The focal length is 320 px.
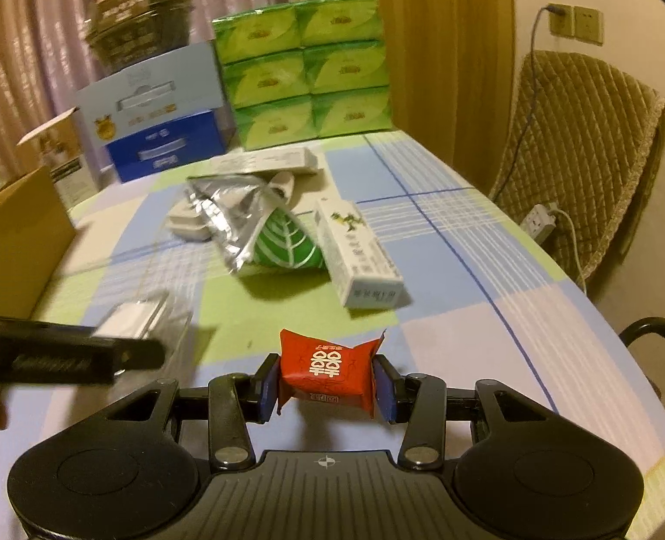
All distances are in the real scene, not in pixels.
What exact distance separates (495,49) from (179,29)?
2.542 feet

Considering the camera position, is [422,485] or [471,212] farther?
[471,212]

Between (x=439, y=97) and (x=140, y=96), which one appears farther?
(x=439, y=97)

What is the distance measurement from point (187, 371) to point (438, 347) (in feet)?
0.567

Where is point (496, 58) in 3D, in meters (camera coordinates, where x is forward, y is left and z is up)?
(0.670, -0.454, 0.592)

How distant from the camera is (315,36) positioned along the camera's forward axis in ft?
1.358

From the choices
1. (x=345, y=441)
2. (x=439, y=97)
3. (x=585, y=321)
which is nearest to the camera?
(x=345, y=441)

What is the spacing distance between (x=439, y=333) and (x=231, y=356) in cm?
14.4

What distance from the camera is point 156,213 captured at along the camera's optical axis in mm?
400

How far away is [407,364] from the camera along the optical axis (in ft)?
0.638

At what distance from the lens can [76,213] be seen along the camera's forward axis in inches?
18.30

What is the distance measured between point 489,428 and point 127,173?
664mm

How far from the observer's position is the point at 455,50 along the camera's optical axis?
2.130 feet

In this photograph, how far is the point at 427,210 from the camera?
1.090ft

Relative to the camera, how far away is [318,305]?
0.243 meters

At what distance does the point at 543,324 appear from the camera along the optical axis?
0.200 meters

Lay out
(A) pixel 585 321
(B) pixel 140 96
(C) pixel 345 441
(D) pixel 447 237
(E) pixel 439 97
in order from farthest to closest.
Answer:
(E) pixel 439 97, (B) pixel 140 96, (D) pixel 447 237, (A) pixel 585 321, (C) pixel 345 441

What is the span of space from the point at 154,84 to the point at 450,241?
1.701 ft

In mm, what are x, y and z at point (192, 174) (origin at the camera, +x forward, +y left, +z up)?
(489, 231, 161)

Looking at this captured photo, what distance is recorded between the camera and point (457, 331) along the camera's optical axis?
20.8 centimetres

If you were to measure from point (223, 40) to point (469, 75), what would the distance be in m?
0.635

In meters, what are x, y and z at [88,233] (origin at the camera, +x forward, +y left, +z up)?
(0.393, 0.373, 0.060)

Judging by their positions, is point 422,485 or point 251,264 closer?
point 422,485
